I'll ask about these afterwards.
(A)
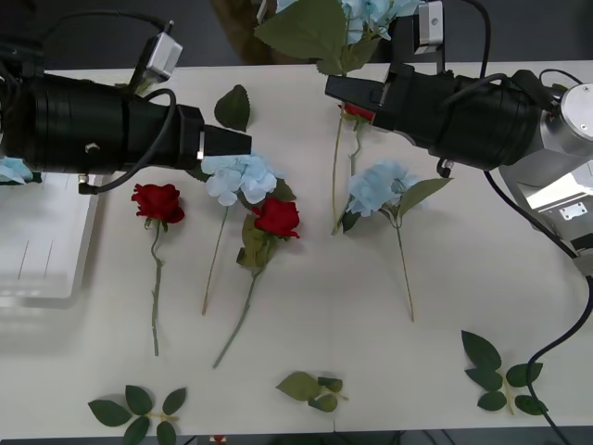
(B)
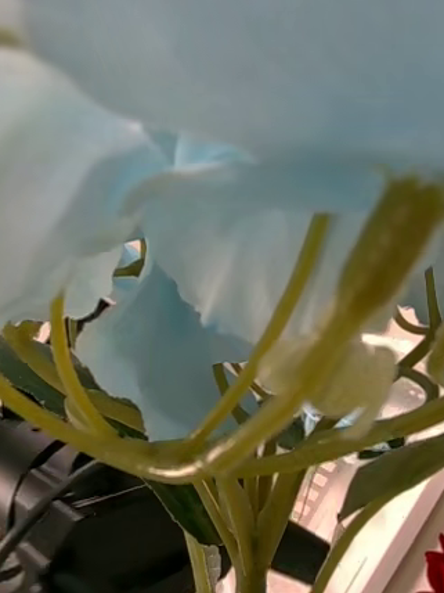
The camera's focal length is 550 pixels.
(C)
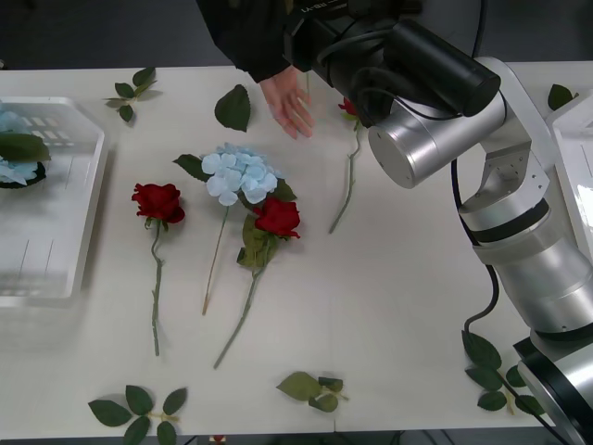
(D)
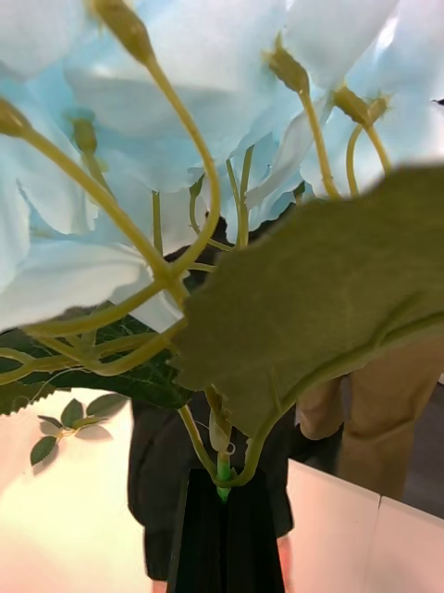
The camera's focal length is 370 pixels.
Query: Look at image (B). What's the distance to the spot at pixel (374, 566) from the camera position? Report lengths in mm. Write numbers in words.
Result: five hundred seventy-nine millimetres
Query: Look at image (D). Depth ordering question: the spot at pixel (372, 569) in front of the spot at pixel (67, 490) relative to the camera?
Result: yes
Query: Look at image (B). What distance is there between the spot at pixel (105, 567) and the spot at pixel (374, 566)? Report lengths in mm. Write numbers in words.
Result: four hundred forty-six millimetres
